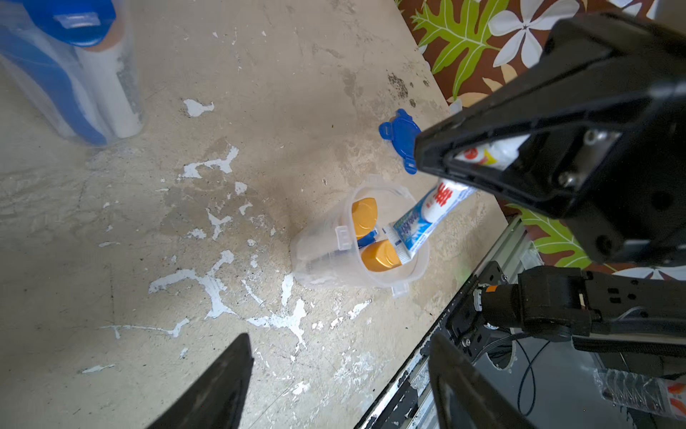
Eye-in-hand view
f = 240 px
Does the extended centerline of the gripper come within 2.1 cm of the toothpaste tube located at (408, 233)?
No
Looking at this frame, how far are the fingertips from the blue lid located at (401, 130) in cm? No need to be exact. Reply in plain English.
The blue lid located at (401, 130) lies roughly 42 cm from the fingertips.
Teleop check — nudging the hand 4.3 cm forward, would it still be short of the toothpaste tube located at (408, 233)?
Yes
